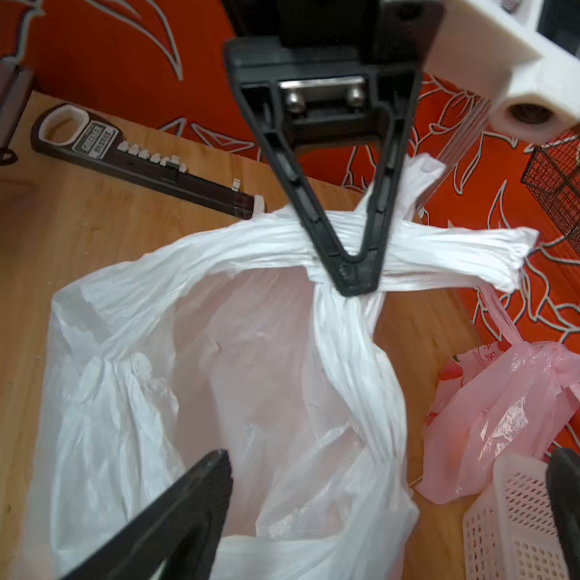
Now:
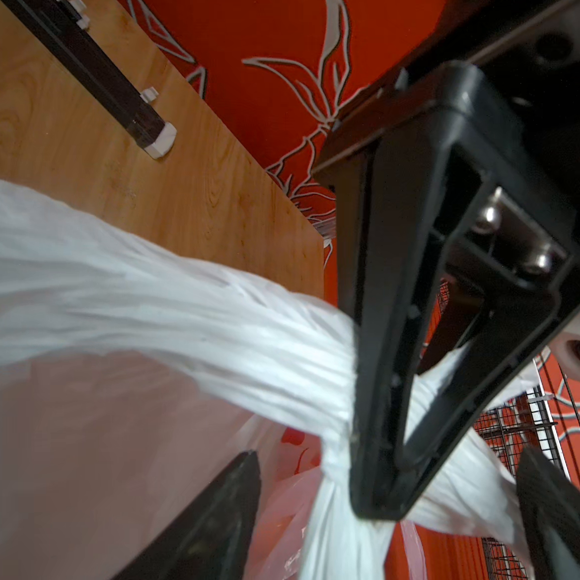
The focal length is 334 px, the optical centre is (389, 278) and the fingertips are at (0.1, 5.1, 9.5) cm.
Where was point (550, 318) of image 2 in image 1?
[392, 121]
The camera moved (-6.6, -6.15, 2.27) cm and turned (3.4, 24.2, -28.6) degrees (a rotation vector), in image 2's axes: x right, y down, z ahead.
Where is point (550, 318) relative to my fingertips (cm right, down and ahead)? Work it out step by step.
Same point in image 1: (392, 121)
Lens distortion: small
Without the rotation = (392, 121) rotated by (-3.4, -24.2, 28.6) degrees = (326, 124)
Shift in x = 326 - 550 = -224 px
Pixels from centre = 326 - 389 = -63 px
Depth = (focal length · move right - pixels from centre · move ahead) / shift = (334 · (-6.6) - (-63) · 2.27) / (-224) = (-2204.4 - (-143.01)) / (-224) = -2061.39 / (-224) = 9.2 cm
Right of the camera = (x - centre x) · depth / focal length = (550 - 389) · 9.2 / 334 = 4.4 cm
Down from the camera = (y - centre y) · depth / focal length = (318 - 278) · 9.2 / 334 = 1.1 cm
Offset = (right, down, depth) - fingertips = (4.4, 1.1, 9.2) - (0.1, 5.1, 9.5) = (4.3, -4.0, -0.3) cm
Between the fingers? no
